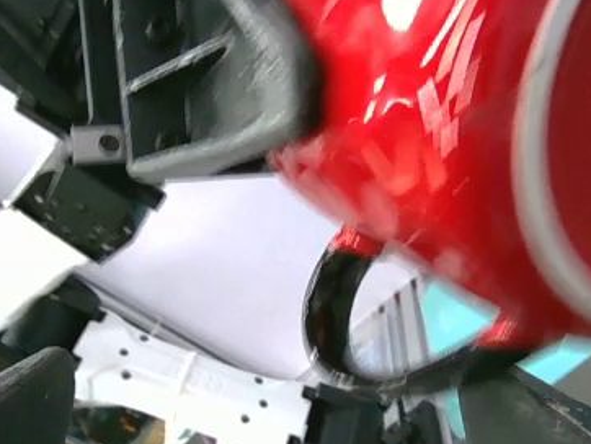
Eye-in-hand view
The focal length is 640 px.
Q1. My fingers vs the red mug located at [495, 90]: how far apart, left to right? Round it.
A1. 3 centimetres right.

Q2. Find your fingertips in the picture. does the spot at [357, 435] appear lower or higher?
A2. Lower.

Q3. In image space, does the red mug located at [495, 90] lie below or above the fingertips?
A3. Above.

